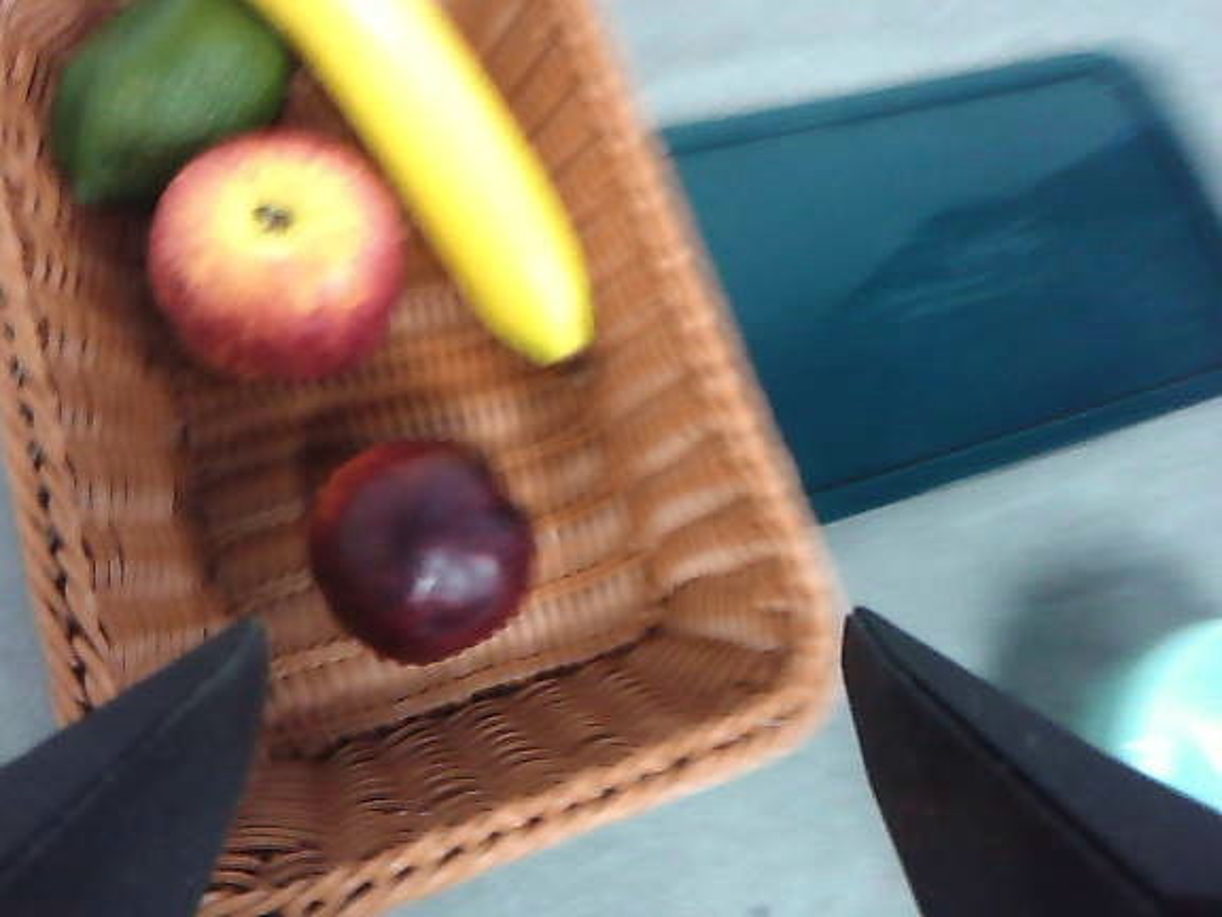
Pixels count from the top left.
**distance from camera to the long yellow banana at (385, 100) (cm)?**
29

**Say the depth of the round red-and-yellow apple at (274, 249). I need it in cm.**
25

**What would you say the width of the round red-and-yellow apple at (274, 249) is (cm)?**
7

